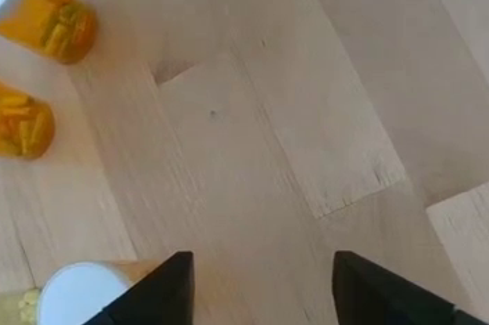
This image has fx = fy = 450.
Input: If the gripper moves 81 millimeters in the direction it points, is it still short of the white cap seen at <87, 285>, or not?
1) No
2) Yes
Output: 1) No
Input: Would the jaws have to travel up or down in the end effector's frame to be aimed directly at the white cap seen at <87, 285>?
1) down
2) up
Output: 1) down
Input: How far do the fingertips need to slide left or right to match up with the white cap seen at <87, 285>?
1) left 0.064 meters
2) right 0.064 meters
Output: 1) left 0.064 meters
